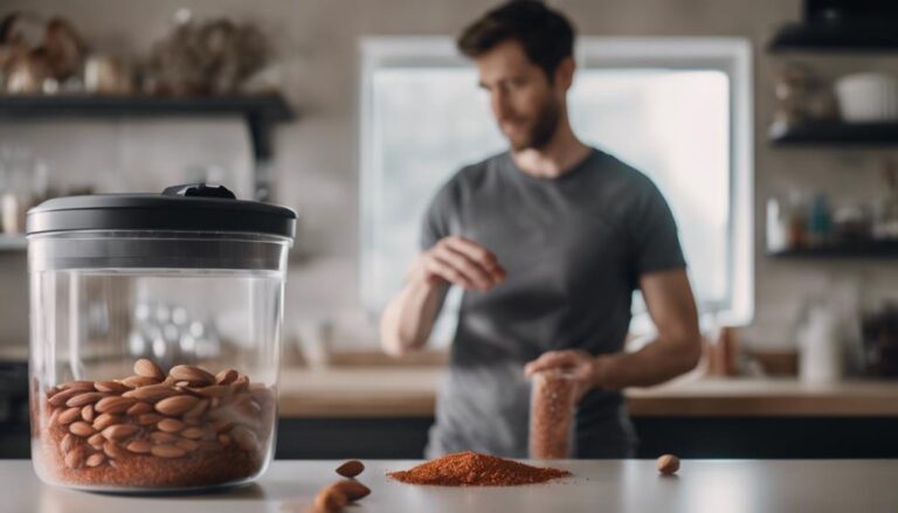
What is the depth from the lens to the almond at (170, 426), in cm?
88.3
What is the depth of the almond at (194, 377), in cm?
92.2
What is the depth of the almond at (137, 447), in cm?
88.1
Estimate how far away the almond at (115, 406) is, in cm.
87.3
